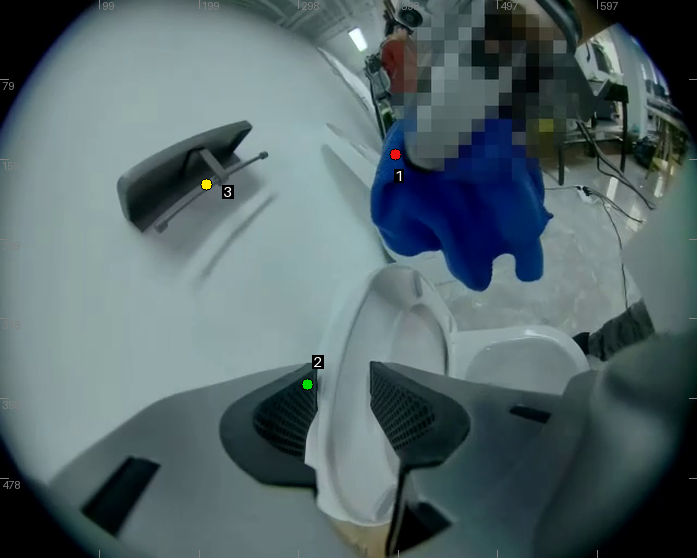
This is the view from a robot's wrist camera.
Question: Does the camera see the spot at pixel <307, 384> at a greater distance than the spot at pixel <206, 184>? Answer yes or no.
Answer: no

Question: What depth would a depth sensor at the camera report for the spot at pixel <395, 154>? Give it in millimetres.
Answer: about 82 millimetres

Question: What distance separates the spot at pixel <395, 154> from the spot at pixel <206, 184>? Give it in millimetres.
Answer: about 378 millimetres

